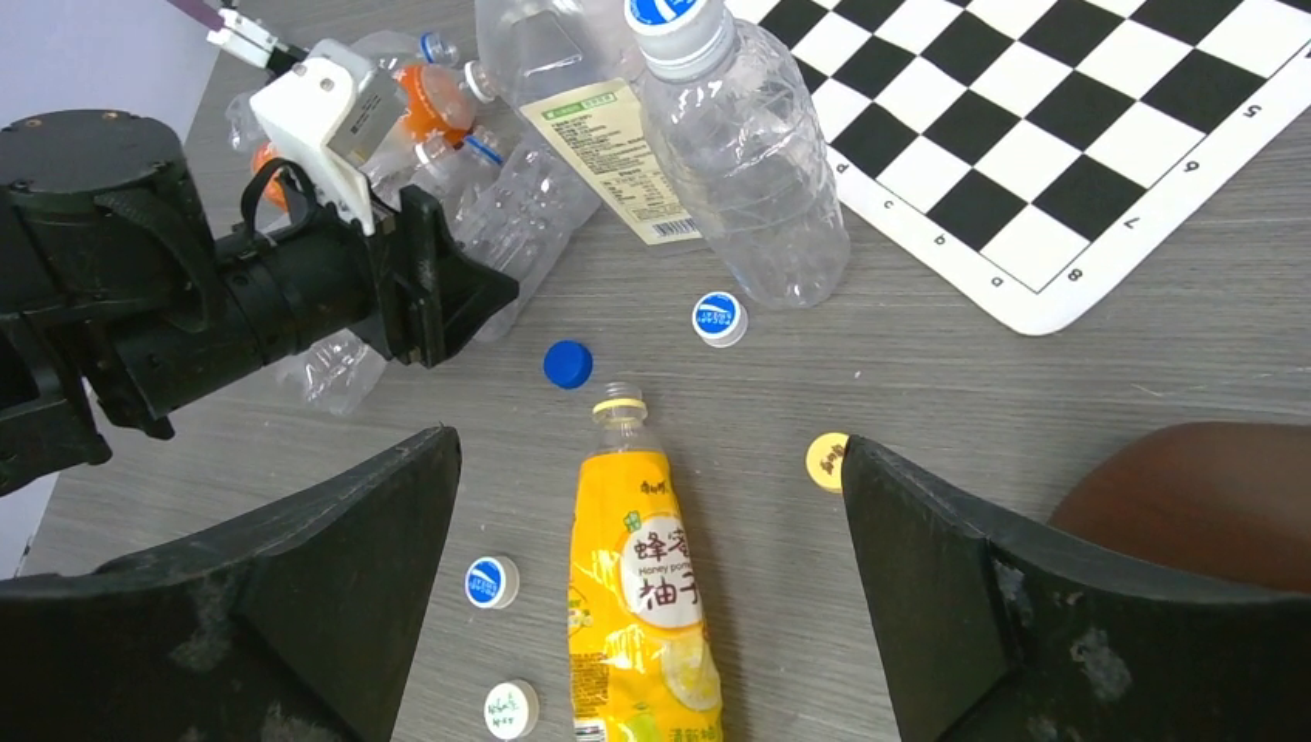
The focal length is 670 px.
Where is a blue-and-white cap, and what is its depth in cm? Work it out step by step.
Pixel: (716, 313)
Opposite edges: (700, 299), (739, 339)
Span in pixels = √((739 − 700)² + (339 − 299)²) = 56 px
Real span ≈ 3.3 cm
Depth = focal length × real span / span in pixels = 670 × 3.3 / 56 = 39.5 cm
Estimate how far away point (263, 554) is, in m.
0.080
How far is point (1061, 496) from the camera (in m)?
0.309
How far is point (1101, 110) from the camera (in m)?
0.347
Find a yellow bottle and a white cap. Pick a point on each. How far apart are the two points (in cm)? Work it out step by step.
Yellow bottle: at (643, 673), depth ≈ 30.5 cm
White cap: at (685, 31), depth ≈ 20.5 cm
Gap in the image plane ≈ 24.3 cm
Depth gap = 30.5 − 20.5 = 10.0 cm
Total distance = √(gap in the image plane² + depth gap²) = √(24.3² + 10.0²) = 26.3 cm
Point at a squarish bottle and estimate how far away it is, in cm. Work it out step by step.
Pixel: (735, 138)
Opposite edges: (663, 169), (818, 123)
Span in pixels = √((818 − 663)² + (169 − 123)²) = 162 px
Real span ≈ 6.2 cm
Depth = focal length × real span / span in pixels = 670 × 6.2 / 162 = 25.6 cm
